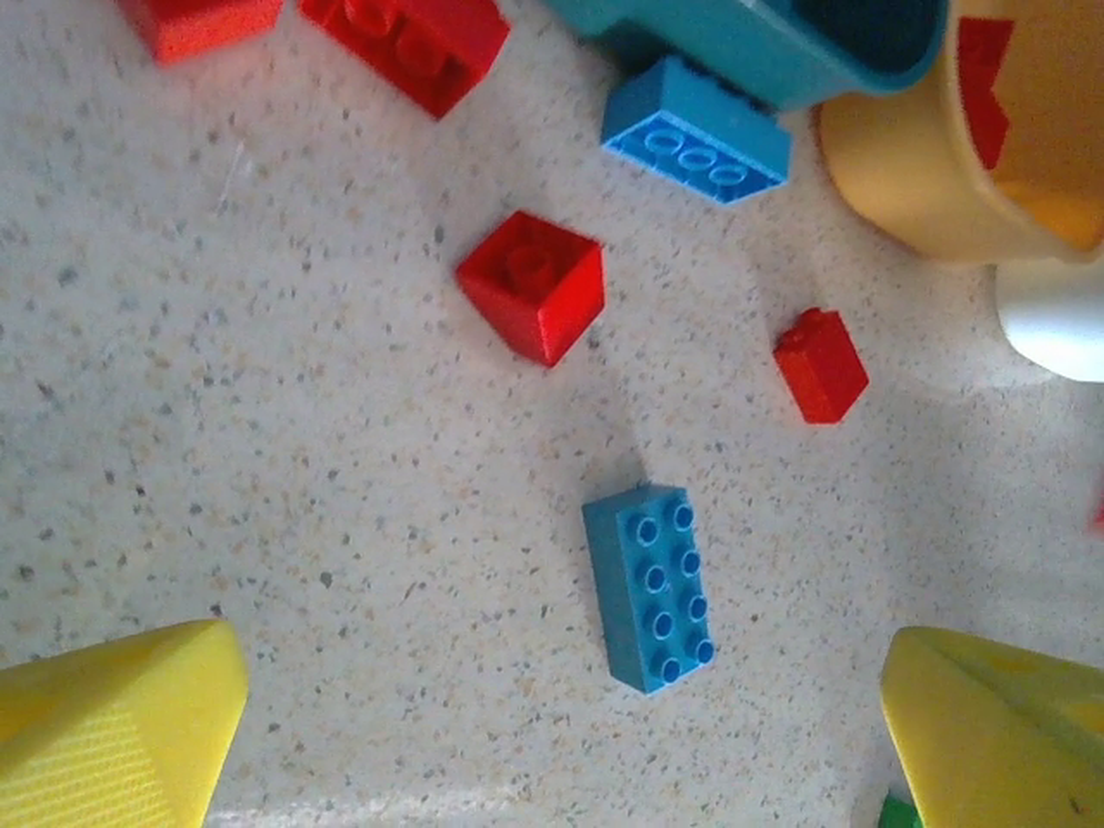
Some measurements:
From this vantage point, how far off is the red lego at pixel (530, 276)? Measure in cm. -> 19.7cm
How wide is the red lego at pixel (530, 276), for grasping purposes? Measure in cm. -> 4.1cm
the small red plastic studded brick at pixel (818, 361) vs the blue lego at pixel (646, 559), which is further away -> the small red plastic studded brick
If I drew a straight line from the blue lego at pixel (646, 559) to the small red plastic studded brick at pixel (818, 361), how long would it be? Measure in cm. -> 12.0cm
